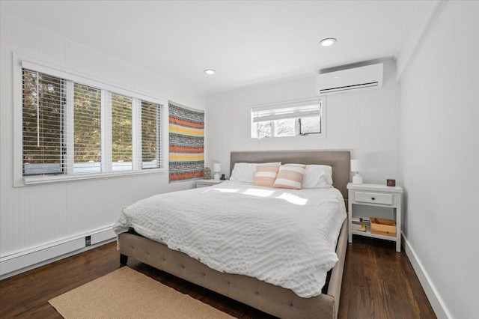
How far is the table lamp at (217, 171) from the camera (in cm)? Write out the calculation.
Opposite edges: (216, 162), (217, 180)
Actual span ≈ 35.2 cm
Span in the image = sqrt((217 - 216)^2 + (180 - 162)^2) = 18 px
Focal length ≈ 210 px
Distance from the camera = focal length * actual span / span in the image = 210 * 35.2 / 18 = 410.7 cm
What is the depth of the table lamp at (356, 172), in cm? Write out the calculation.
Opposite edges: (355, 159), (357, 184)
Actual span ≈ 34.8 cm
Span in the image = sqrt((357 - 355)^2 + (184 - 159)^2) = 25 px
Distance from the camera = focal length * actual span / span in the image = 210 * 34.8 / 25 = 292.3 cm
